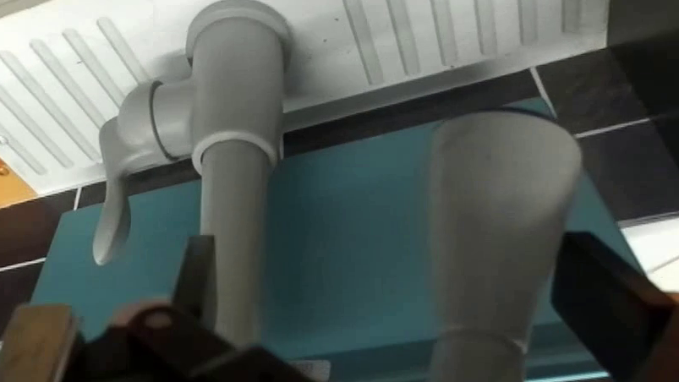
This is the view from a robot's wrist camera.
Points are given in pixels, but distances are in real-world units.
Operator: Kindly provide the distance between pixel (22, 286) and pixel (8, 155).
Robot: roughly 0.076 m
Operator: Kindly provide the distance between pixel (358, 281) and pixel (243, 256).
Robot: roughly 0.042 m
Operator: Kindly provide the distance between pixel (452, 40) and pixel (319, 366).
Robot: roughly 0.166 m
Operator: Pixel (243, 256) or pixel (182, 201), which one's closer?
Robot: pixel (243, 256)
Operator: More than 0.2 m between the camera and pixel (8, 155)? Write 1 for yes and 0 for no.
Robot: 1
Operator: Is the distance from the camera to pixel (319, 366) smaller than the distance from the camera to pixel (22, 286)? Write 1 for yes and 0 for no.
Robot: 1
Operator: So how far away from us is pixel (358, 281) in this picture?
Robot: roughly 0.224 m
